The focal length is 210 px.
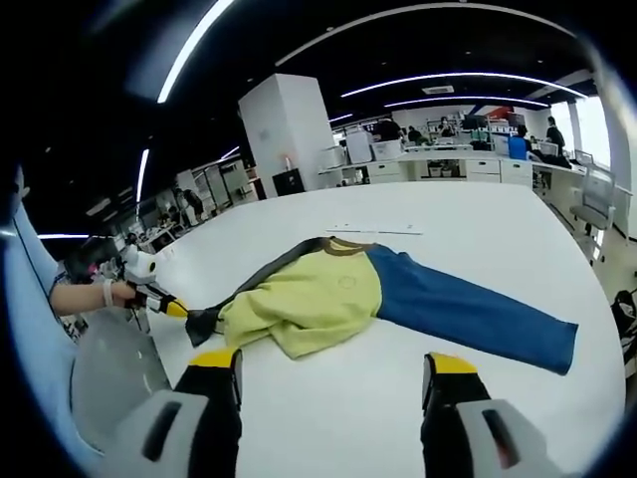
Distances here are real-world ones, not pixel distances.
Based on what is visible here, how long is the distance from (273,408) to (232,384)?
0.566ft

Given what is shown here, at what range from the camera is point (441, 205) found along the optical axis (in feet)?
1.993

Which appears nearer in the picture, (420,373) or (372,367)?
(420,373)

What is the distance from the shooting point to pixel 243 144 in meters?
3.316

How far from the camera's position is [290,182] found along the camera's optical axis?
2.768 meters

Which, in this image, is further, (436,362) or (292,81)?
(292,81)

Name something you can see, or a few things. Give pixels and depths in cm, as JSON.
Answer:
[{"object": "white table", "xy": [477, 229], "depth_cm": 42.3}, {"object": "thin white strip", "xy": [378, 229], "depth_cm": 55.6}, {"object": "colour-block sweatshirt", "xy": [318, 293], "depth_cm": 36.9}]

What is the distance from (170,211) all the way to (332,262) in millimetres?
5799

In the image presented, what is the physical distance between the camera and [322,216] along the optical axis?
0.782m

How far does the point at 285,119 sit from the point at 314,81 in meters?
1.124

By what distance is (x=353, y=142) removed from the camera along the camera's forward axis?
2.303 m

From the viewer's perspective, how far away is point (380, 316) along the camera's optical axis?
290 mm

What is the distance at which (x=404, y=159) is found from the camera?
6.845ft

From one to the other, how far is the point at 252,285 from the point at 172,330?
23.7cm

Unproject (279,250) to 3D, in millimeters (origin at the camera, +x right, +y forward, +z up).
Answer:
(-147, 602, 14)

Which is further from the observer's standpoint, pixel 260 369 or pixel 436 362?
pixel 260 369

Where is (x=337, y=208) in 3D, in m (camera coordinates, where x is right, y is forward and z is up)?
(0.034, 0.836, 0.189)

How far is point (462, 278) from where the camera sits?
0.303 m
